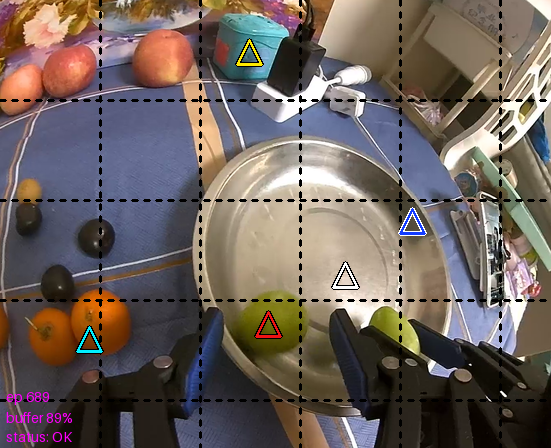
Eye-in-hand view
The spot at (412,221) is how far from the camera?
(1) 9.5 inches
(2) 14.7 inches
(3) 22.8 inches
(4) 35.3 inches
1
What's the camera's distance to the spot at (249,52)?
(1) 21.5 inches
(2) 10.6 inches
2
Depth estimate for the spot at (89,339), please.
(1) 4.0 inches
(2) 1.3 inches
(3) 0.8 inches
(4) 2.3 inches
1
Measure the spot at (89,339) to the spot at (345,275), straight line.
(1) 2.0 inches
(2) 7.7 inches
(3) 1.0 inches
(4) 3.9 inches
2
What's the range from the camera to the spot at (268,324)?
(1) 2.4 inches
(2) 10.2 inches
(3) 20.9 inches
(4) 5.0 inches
4
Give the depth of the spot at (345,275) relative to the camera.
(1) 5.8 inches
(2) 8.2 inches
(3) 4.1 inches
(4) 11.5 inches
2
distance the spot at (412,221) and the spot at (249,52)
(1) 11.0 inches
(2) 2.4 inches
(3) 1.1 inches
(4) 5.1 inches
1
